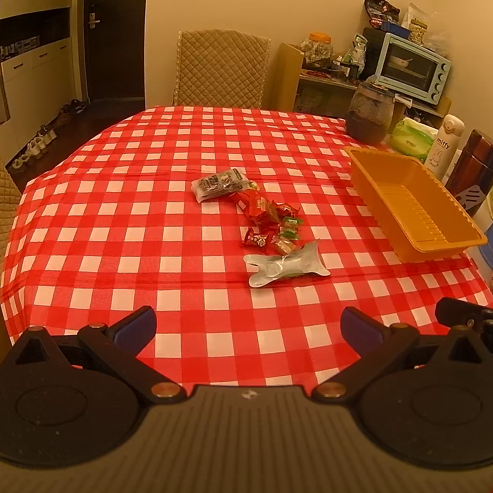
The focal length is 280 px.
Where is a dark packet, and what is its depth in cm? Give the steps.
Position in the image: (219, 184)
Opposite edges: (194, 192), (245, 177)
Apparent span = sqrt((245 - 194)**2 + (192 - 177)**2) = 53 px
Physical span ~ 8.5 cm
Distance from the camera = focal length * physical span / apparent span = 280 * 8.5 / 53 = 44.9 cm
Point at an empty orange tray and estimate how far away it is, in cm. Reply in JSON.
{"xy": [414, 201], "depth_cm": 53.7}
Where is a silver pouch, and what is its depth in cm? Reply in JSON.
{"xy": [287, 266], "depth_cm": 34.4}
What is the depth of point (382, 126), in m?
0.67
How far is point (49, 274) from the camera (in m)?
0.31
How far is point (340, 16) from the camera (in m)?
1.12
